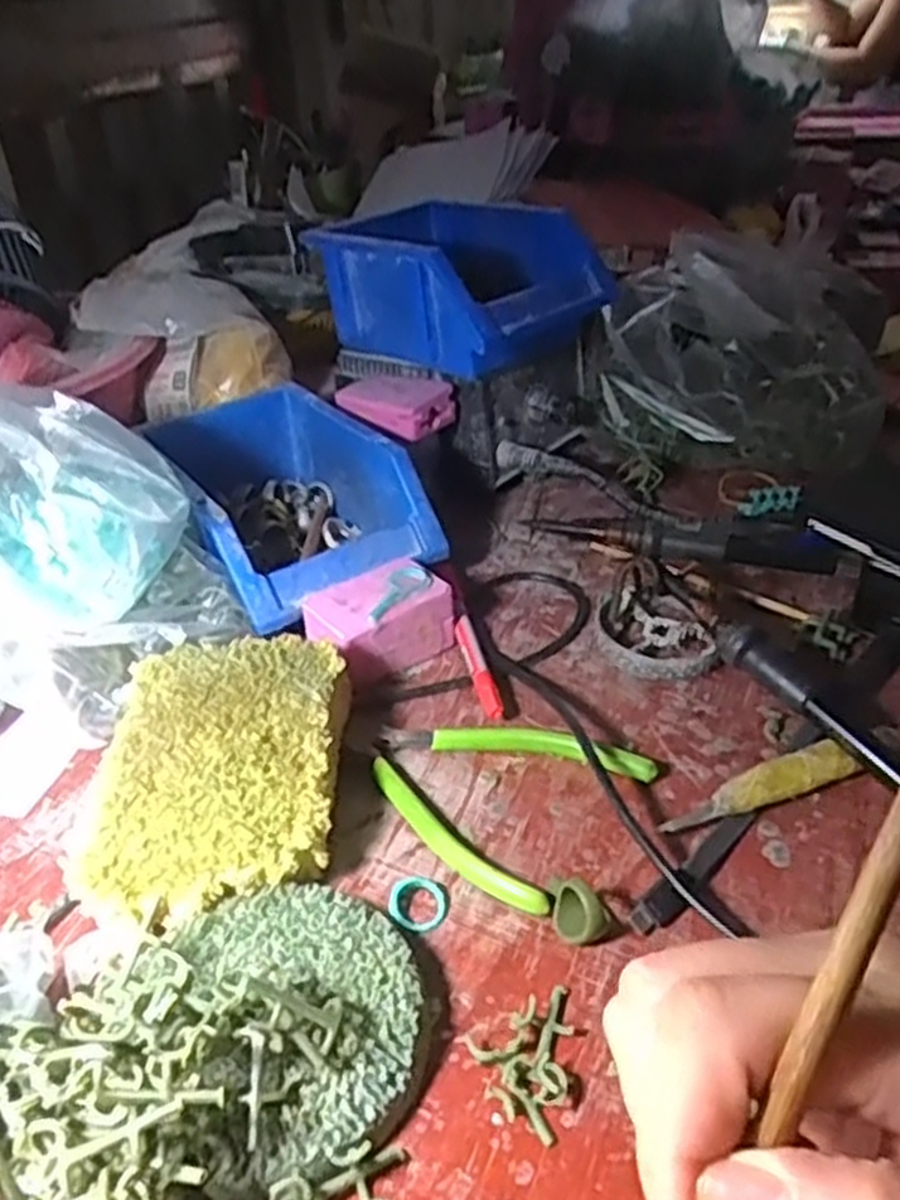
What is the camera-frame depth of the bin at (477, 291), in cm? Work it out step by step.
Edge pixels: (333, 321), (602, 259)
Actual size parallel to the image plane: about 18.5 cm
Size in pixels = sqrt((602 - 333)^2 + (321 - 259)^2) = 276 px
Focal length: about 950 px
Depth = focal length * actual size / size in pixels = 950 * 18.5 / 276 = 63.7 cm
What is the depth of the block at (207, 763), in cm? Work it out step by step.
Edge pixels: (188, 645), (188, 917)
Actual size parallel to the image plane: about 11.5 cm
Size in pixels = 917 - 645 = 272 px
Depth = focal length * actual size / size in pixels = 950 * 11.5 / 272 = 40.2 cm
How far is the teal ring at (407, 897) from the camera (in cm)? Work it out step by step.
Edge pixels: (387, 905), (449, 905)
Actual size parallel to the image plane: about 2.5 cm
Size in pixels = 449 - 387 = 62 px
Depth = focal length * actual size / size in pixels = 950 * 2.5 / 62 = 38.3 cm
